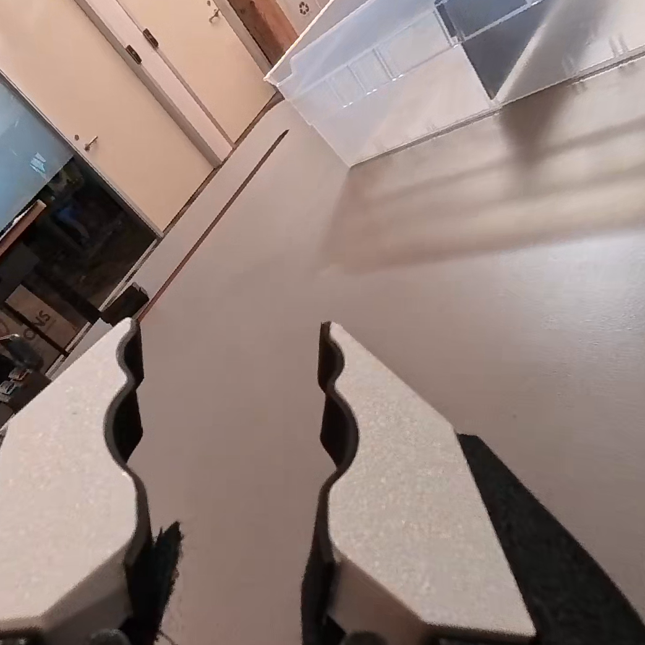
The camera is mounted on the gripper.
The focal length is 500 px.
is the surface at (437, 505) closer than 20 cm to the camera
Yes.
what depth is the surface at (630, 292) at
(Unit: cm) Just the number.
20.6
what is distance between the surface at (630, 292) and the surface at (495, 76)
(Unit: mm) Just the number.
206
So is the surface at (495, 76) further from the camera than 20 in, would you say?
No.
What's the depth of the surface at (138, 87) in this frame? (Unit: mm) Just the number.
4284
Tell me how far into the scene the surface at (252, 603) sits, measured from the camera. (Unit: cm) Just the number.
19.0
